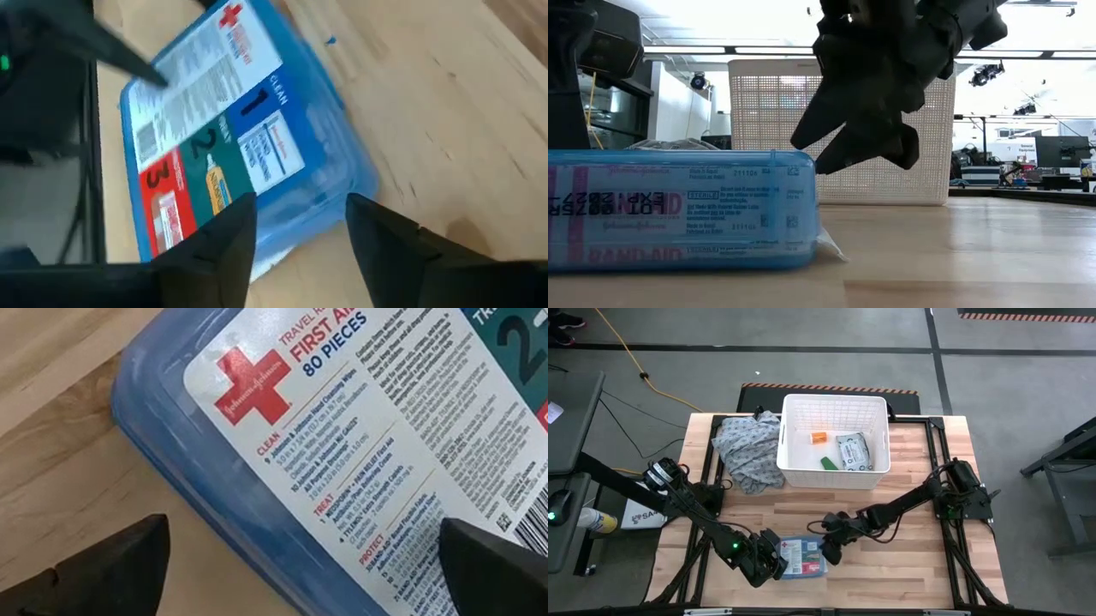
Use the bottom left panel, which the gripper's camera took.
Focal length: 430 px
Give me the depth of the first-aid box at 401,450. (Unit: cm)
About 10.4 cm
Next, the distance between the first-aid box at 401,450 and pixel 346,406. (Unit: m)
About 0.018 m
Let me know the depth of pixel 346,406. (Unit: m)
About 0.099 m
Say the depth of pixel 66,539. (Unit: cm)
About 11.6 cm
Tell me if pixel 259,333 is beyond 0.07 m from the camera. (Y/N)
Y
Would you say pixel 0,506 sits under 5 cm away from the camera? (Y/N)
N
